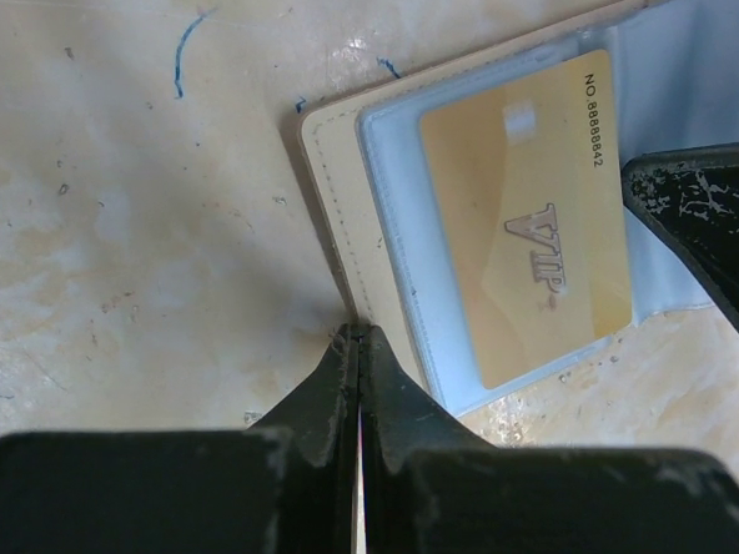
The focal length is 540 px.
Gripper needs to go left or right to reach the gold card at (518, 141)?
Right
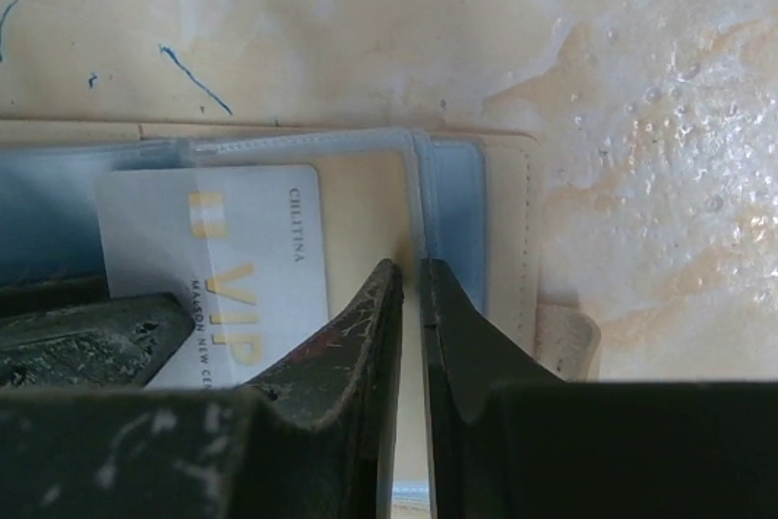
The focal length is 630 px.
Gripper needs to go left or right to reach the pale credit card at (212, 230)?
Left
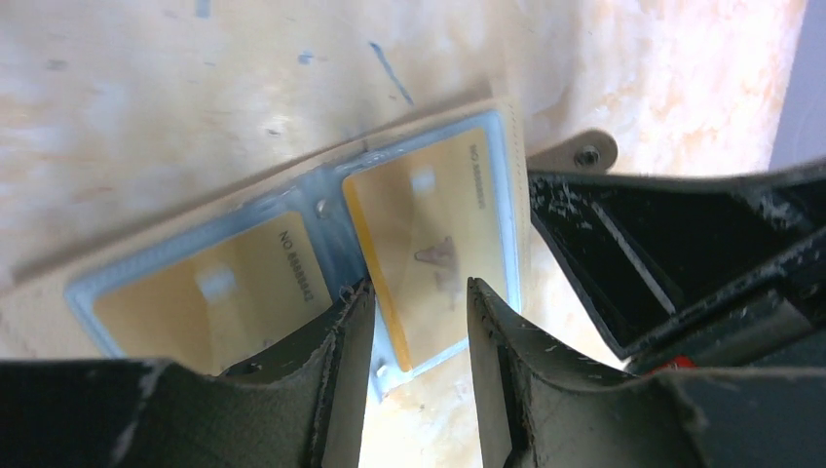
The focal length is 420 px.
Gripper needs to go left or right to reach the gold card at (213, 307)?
Left
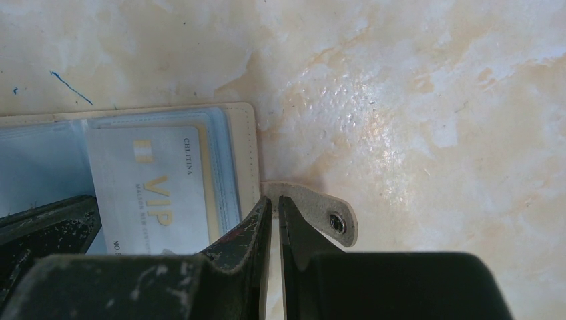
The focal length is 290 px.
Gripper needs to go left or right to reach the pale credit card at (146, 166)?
Left
